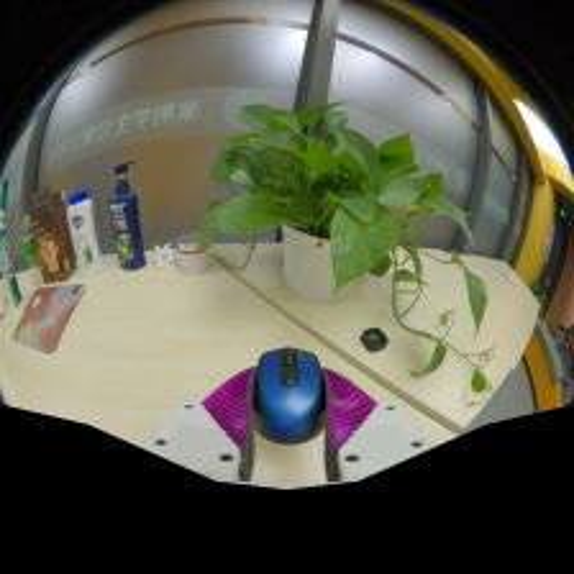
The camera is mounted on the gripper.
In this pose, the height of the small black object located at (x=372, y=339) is twenty-two millimetres.
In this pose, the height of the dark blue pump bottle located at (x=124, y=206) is one hundred seventy-seven millimetres.
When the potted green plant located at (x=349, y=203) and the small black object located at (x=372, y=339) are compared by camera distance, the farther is the small black object.
